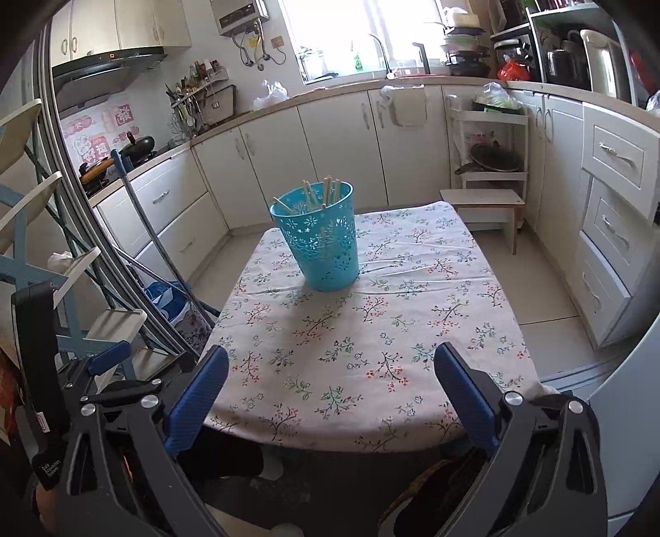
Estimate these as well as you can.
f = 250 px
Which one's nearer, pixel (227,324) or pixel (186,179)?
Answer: pixel (227,324)
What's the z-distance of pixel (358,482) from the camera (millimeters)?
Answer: 495 mm
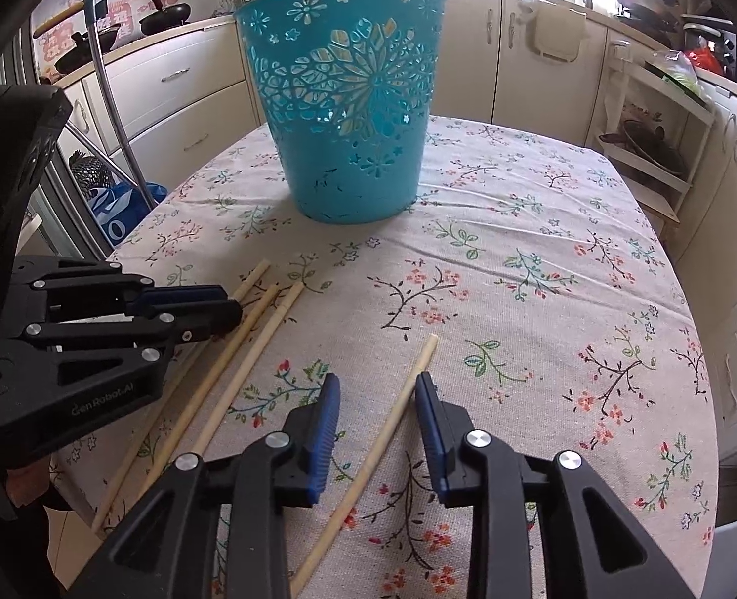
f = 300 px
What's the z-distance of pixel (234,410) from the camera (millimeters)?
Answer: 125 mm
